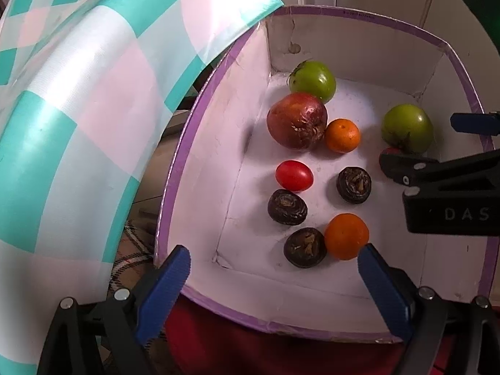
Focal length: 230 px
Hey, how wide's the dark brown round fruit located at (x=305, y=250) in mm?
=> 36 mm
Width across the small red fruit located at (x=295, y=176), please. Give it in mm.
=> 37 mm
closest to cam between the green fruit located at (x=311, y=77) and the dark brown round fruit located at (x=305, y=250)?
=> the dark brown round fruit
